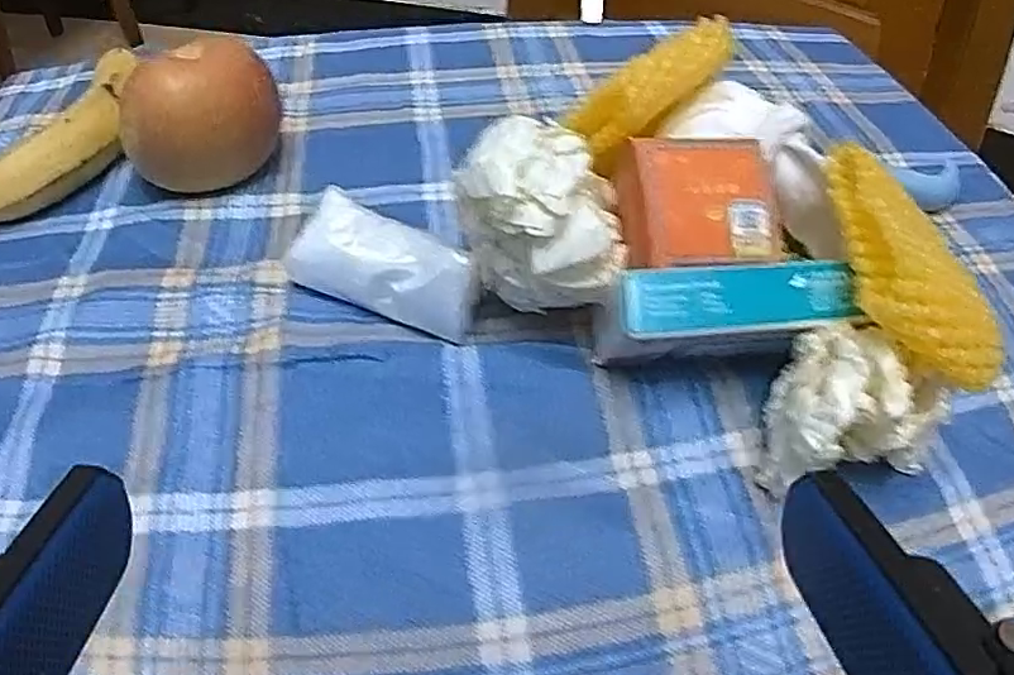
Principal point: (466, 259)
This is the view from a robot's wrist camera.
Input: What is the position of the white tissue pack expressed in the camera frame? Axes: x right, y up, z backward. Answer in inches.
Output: (-1.0, -0.2, -10.3)
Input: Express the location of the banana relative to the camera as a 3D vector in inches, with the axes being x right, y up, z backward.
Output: (-7.5, 1.5, -12.2)
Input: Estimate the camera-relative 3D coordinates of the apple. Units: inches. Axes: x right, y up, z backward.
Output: (-4.2, 2.2, -11.8)
